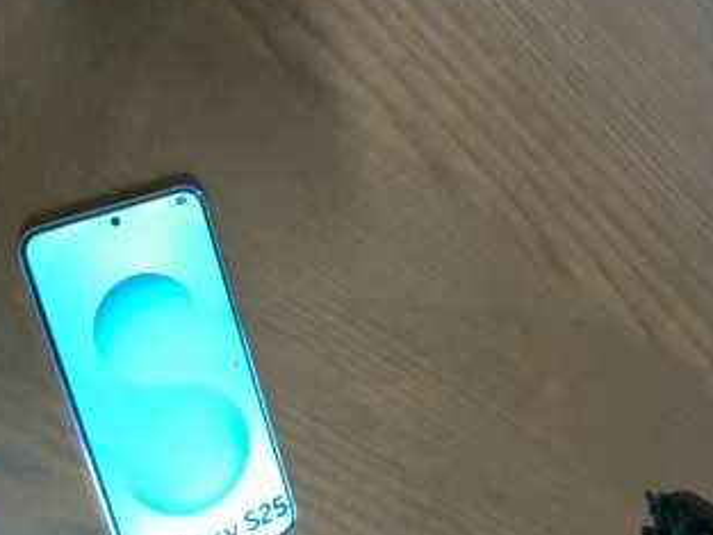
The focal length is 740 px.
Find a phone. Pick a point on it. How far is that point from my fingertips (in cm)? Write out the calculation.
Where the fingertips would meet: pixel (294, 534), depth ≈ 9.5 cm
Phone: pixel (121, 260), depth ≈ 26.7 cm
Forward = object depth − fingertip depth = 26.7 − 9.5 = 17.2 cm
Right of the fingertips ≈ -6.4 cm
Down from the fingertips ≈ -3.8 cm
Straight-line distance = √(forward² + right² + down²) = √(17.2² + (-6.4)² + (-3.8)²) = 18.7 cm
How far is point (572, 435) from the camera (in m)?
0.393
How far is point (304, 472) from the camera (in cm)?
31.3
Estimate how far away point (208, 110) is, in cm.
29.0
